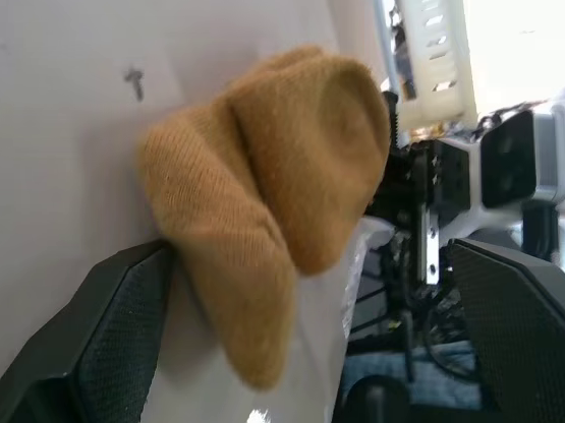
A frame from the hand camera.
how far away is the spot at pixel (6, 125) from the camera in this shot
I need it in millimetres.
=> 75 millimetres
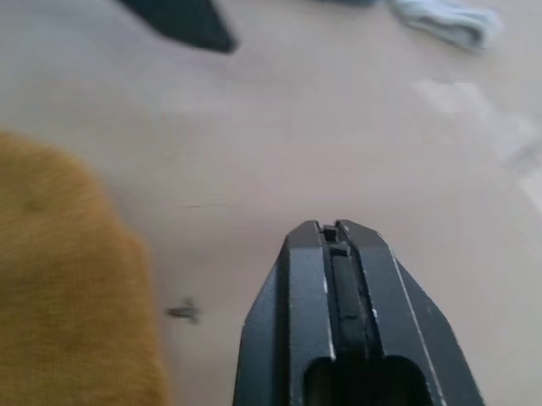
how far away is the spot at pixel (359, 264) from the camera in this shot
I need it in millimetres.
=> 73 millimetres
